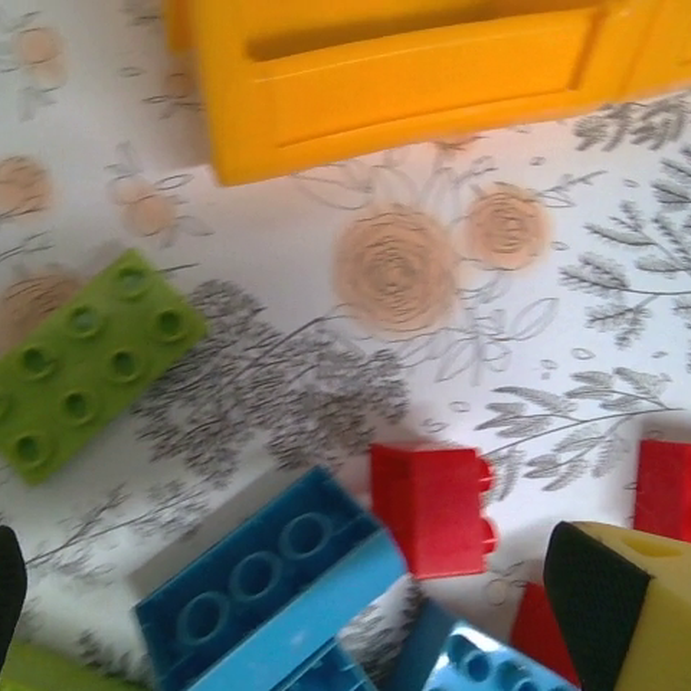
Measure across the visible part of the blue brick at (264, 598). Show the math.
True size ≈ 3.6 cm
Endpoints: (220, 542), (309, 657)
Apparent size = √((309 - 220)² + (657 - 542)²) = 145 px
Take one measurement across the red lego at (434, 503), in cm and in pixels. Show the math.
True size ≈ 3.1 cm
Endpoints: (434, 451), (434, 577)
Apparent size = 577 - 451 = 126 px
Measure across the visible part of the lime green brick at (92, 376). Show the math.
True size ≈ 3.1 cm
Endpoints: (45, 322), (122, 411)
Apparent size = √((122 - 45)² + (411 - 322)²) = 118 px
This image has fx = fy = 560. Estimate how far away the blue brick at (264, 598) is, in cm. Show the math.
Distance = focal length · true size / apparent size = 560 · 3.6 / 145 = 13.9 cm
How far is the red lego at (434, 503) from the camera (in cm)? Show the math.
Distance = focal length · true size / apparent size = 560 · 3.1 / 126 = 13.8 cm
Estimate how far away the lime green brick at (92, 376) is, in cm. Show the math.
Distance = focal length · true size / apparent size = 560 · 3.1 / 118 = 14.7 cm
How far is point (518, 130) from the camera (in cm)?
19.0
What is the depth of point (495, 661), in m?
0.149
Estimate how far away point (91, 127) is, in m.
0.166
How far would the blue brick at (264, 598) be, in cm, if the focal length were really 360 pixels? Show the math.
Distance = focal length · true size / apparent size = 360 · 3.6 / 145 = 8.9 cm
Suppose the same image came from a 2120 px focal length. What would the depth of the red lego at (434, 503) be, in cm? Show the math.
Distance = focal length · true size / apparent size = 2120 · 3.1 / 126 = 52.2 cm
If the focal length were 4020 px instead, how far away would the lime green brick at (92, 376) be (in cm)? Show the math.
Distance = focal length · true size / apparent size = 4020 · 3.1 / 118 = 105.6 cm
